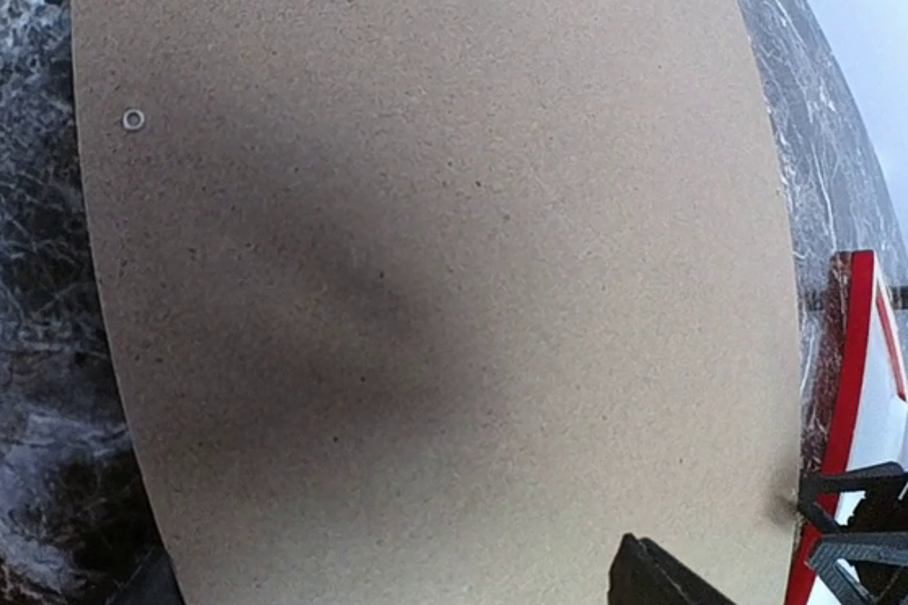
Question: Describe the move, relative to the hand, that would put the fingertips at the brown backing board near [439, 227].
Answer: 10 mm to the right, 48 mm up, 59 mm forward

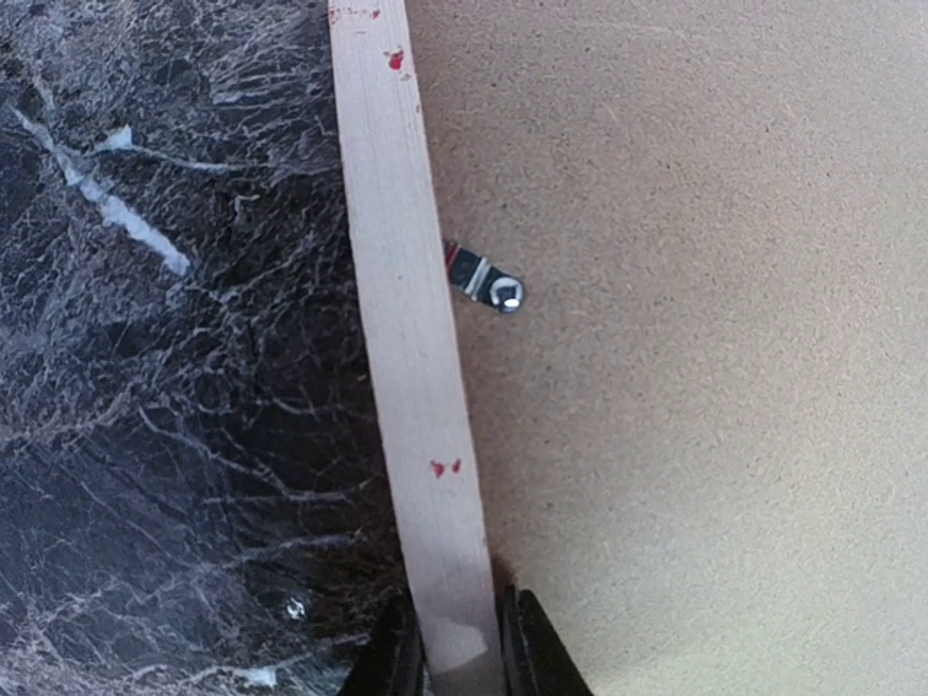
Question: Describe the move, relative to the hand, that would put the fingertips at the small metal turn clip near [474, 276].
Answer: 2 mm to the right, 61 mm up, 32 mm forward

